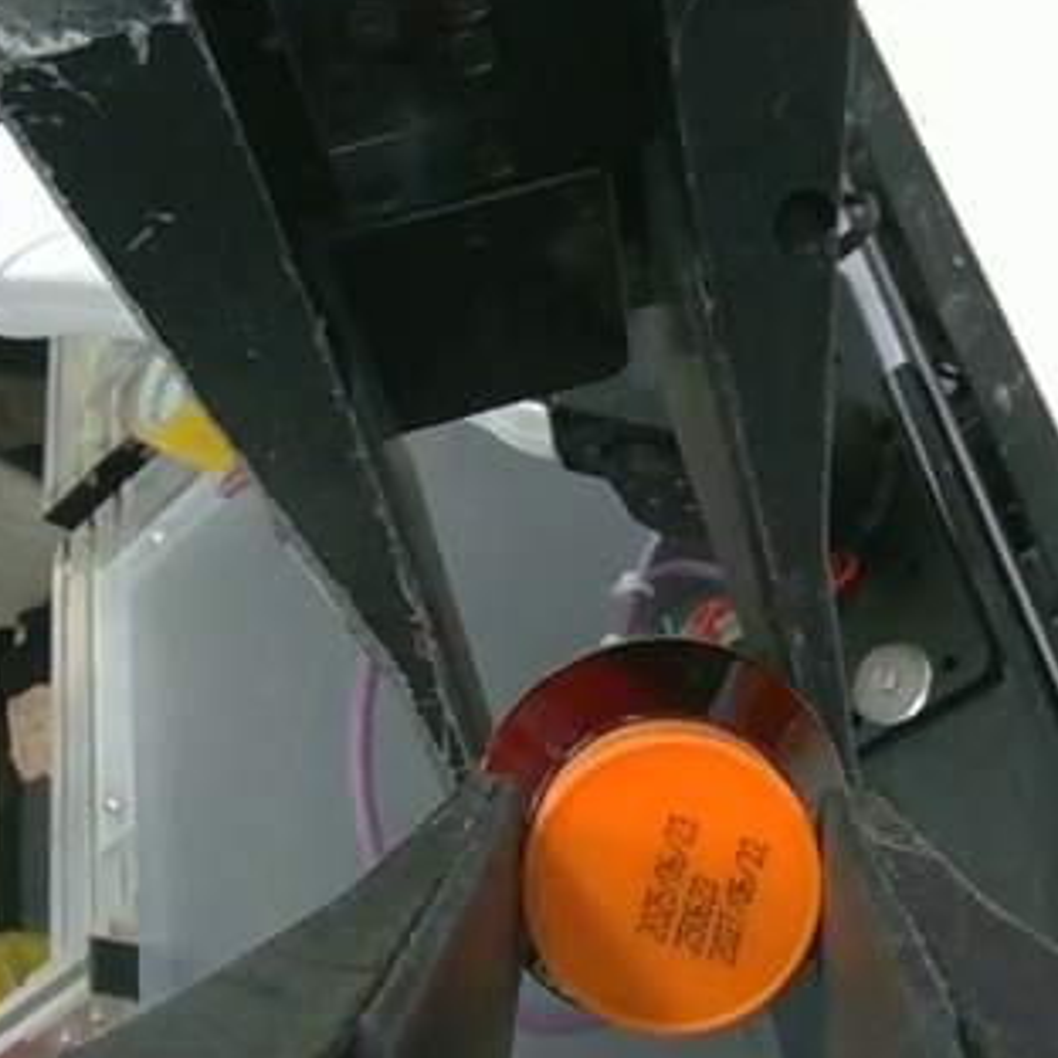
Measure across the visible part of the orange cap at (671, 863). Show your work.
True size ≈ 2.9 cm
Opposite edges: (671, 720), (671, 1032)
Size in the image = 1032 - 720 = 312 px
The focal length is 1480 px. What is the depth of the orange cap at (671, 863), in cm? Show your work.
Depth = focal length · true size / size in the image = 1480 · 2.9 / 312 = 13.8 cm
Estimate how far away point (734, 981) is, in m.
0.138
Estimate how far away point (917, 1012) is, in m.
0.088
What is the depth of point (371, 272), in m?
0.187
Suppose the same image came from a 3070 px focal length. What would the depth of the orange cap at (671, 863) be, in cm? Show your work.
Depth = focal length · true size / size in the image = 3070 · 2.9 / 312 = 28.5 cm
